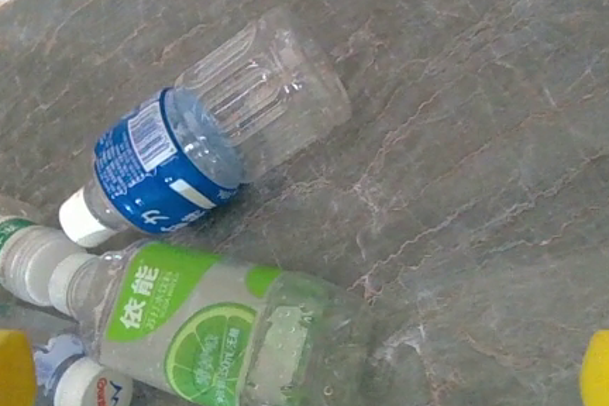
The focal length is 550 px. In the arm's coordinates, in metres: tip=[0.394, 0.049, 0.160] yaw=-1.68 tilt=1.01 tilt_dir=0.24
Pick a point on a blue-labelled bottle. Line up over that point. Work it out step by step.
Blue-labelled bottle: pixel (167, 168)
Where the gripper would land: (493, 394)
Gap right in the image ≈ -0.119 m
Gap up in the image ≈ 0.095 m
Image right, in the arm's axes = (cos(yaw), sin(yaw)) = (cos(-1.68), sin(-1.68)) = (-0.109, -0.994)
Image up, in the arm's axes = (-sin(yaw), cos(yaw)) = (0.994, -0.109)
Move = gap right × image right + gap up × image up = -0.119 × (-0.109, -0.994) + 0.095 × (0.994, -0.109) = (0.107, 0.108) m
Goal = tip + move = (0.394, 0.049) + (0.107, 0.108) = (0.501, 0.157) m
Length of the move = √(0.107² + 0.108²) = 0.152 m
Lined up before moving (within 0.02 m)? 0.152 ≥ 0.02, so no
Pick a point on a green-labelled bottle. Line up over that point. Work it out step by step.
Green-labelled bottle: pixel (202, 337)
Where the gripper would land: (493, 394)
Gap right in the image ≈ -0.093 m
Gap up in the image ≈ 0.019 m
Image right, in the arm's axes = (cos(yaw), sin(yaw)) = (cos(-1.68), sin(-1.68)) = (-0.109, -0.994)
Image up, in the arm's axes = (-sin(yaw), cos(yaw)) = (0.994, -0.109)
Move = gap right × image right + gap up × image up = -0.093 × (-0.109, -0.994) + 0.019 × (0.994, -0.109) = (0.029, 0.090) m
Goal = tip + move = (0.394, 0.049) + (0.029, 0.090) = (0.423, 0.139) m
Length of the move = √(0.029² + 0.090²) = 0.095 m
Lined up before moving (within 0.02 m)? 0.095 ≥ 0.02, so no
